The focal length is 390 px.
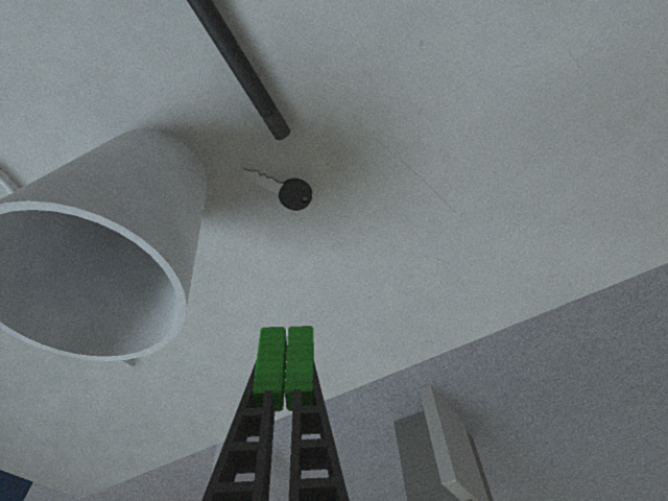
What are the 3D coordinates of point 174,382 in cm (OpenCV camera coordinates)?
(-13.1, 10.9, 32.4)

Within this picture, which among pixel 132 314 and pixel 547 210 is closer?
pixel 132 314

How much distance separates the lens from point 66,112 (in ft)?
0.623

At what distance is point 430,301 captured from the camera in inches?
10.99

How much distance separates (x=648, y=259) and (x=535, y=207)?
0.330ft

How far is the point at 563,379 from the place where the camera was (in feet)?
5.573

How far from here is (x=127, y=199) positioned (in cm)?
13.6

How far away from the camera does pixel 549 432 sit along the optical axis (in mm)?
1978

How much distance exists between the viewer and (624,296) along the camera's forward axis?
1402 millimetres

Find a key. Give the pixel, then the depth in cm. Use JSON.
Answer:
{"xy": [284, 190], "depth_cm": 21.7}

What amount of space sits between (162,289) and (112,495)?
2.692 metres

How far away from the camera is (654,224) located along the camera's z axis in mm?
247

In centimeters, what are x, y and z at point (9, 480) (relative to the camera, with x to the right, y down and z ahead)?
(-44.0, 31.2, 53.2)

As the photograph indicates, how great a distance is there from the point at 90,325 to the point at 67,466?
34.3 cm

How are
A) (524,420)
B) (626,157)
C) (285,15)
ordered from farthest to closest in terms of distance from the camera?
(524,420) → (626,157) → (285,15)

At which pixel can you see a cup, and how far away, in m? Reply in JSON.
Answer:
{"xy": [94, 266], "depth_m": 0.186}

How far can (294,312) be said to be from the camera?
28.0 cm

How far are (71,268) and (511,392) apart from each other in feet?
6.293

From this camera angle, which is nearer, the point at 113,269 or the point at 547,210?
the point at 113,269
